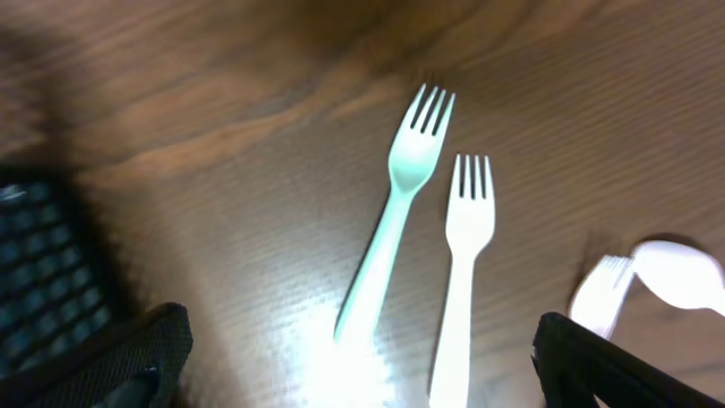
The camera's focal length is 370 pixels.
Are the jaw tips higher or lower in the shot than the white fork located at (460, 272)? lower
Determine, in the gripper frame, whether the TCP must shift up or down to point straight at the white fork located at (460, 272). down
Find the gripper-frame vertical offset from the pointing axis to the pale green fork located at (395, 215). down: 2.0 cm
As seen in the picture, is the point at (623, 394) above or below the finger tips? below
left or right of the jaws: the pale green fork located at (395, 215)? right
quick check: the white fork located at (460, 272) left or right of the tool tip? right
